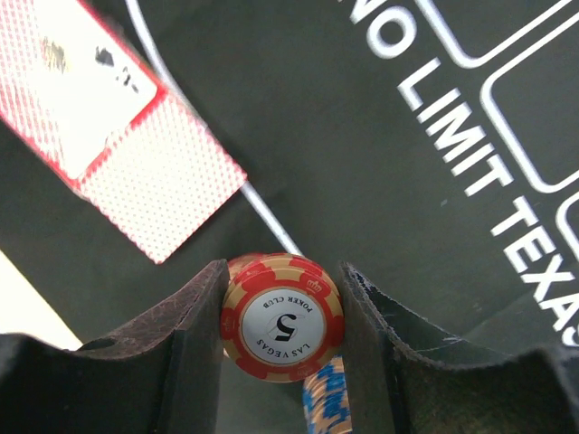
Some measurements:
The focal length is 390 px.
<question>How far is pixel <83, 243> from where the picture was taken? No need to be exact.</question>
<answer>About 8 inches</answer>
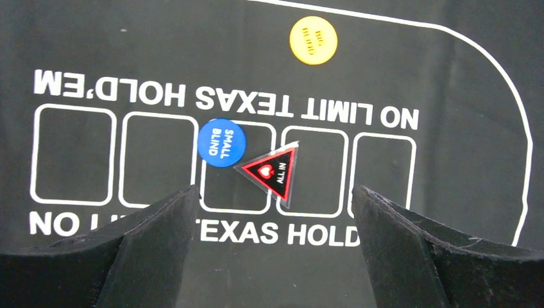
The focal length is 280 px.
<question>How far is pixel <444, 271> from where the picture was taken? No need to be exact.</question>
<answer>About 3 inches</answer>
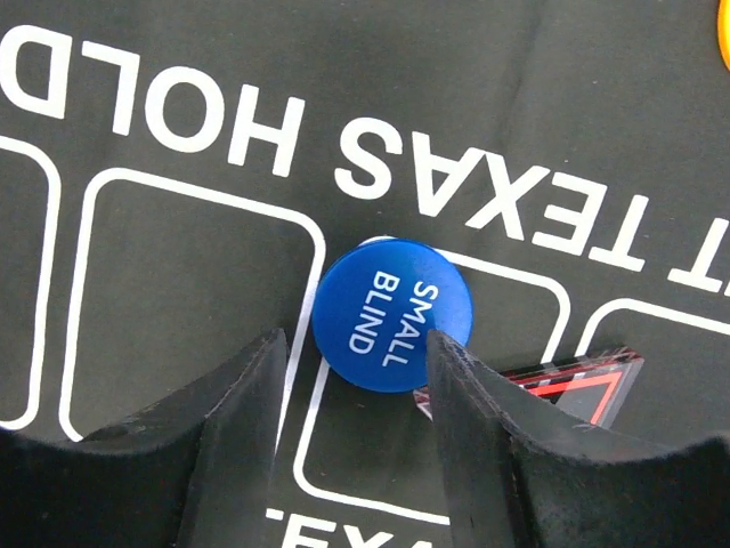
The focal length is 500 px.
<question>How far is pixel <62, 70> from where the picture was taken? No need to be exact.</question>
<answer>About 5 inches</answer>
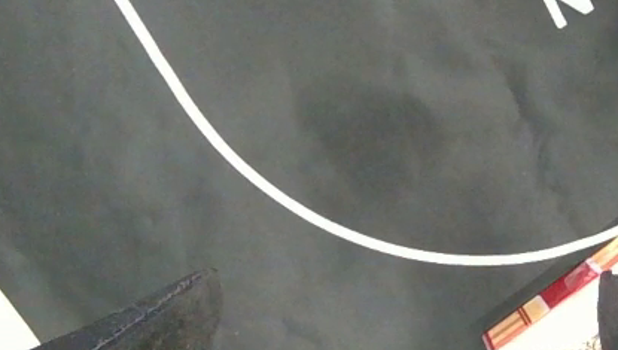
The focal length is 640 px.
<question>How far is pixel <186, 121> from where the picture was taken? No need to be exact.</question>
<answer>About 11 inches</answer>
